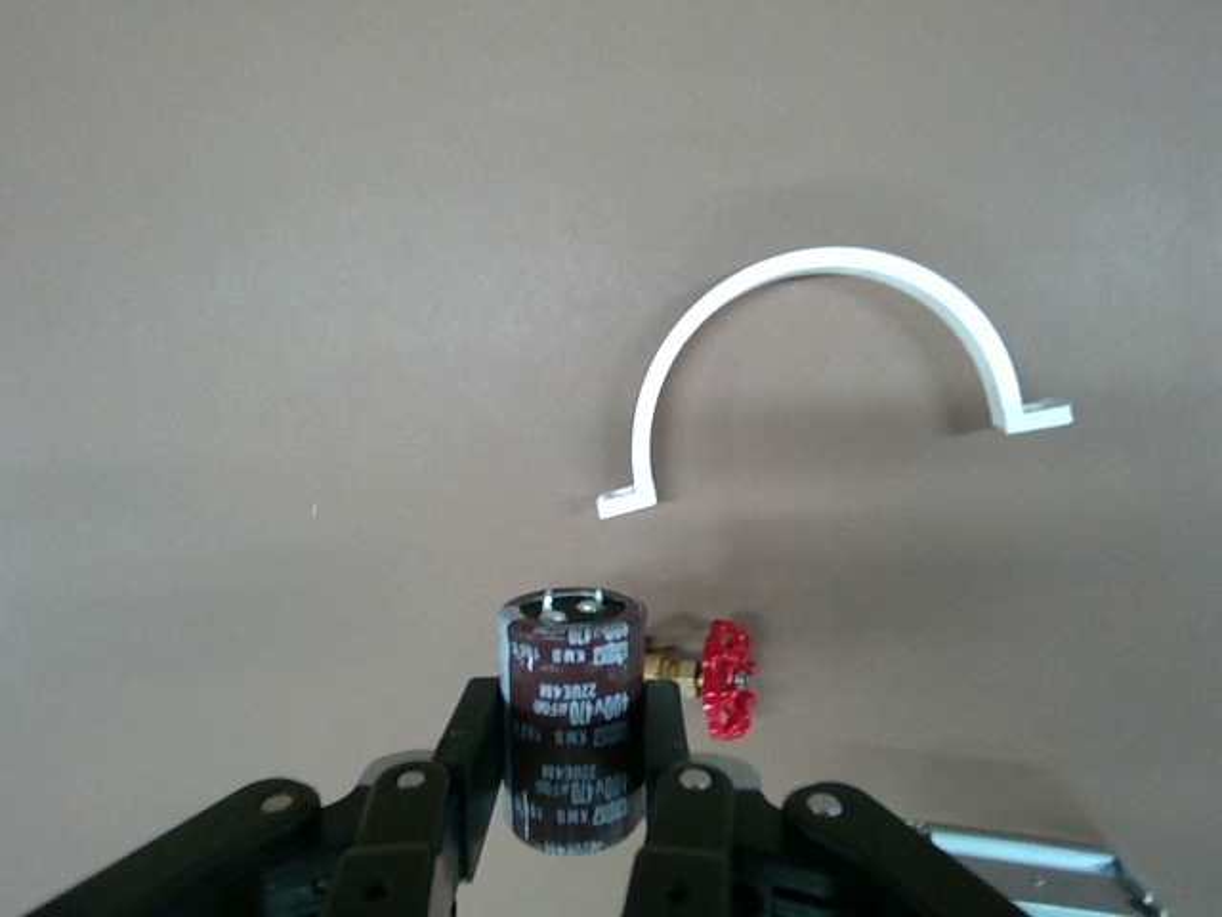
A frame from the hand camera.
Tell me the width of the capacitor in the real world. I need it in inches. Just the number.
1.0
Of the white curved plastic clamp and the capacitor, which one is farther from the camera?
white curved plastic clamp
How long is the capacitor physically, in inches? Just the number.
2.0
